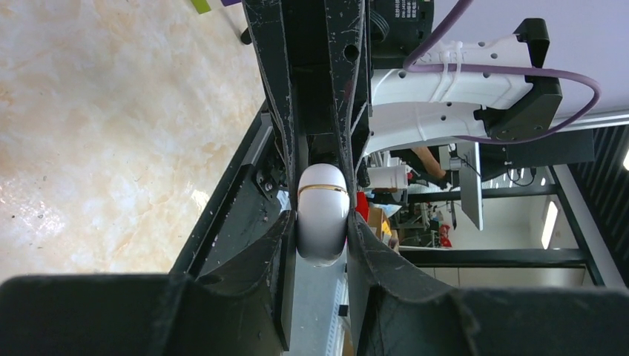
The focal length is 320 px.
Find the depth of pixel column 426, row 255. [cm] Close to 444.3 cm.
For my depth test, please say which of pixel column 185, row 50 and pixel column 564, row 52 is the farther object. pixel column 564, row 52
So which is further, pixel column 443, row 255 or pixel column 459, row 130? Pixel column 443, row 255, it's more distant.
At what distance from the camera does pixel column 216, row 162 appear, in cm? Estimated at 43.3 cm.
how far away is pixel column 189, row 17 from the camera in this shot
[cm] I'd say 40.6 cm.
